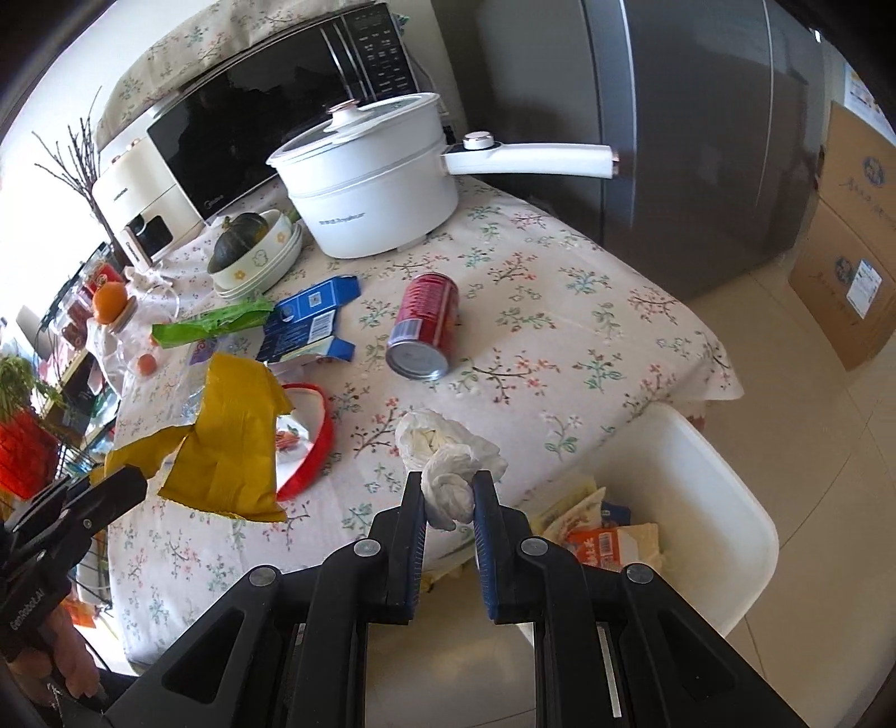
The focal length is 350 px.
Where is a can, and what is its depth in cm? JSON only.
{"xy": [418, 347], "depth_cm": 25.3}
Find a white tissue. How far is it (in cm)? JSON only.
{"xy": [437, 446], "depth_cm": 12.6}
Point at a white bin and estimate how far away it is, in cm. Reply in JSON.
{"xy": [658, 466], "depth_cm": 31.6}
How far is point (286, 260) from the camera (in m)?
0.43
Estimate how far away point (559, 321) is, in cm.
28.9
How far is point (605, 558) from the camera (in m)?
0.36
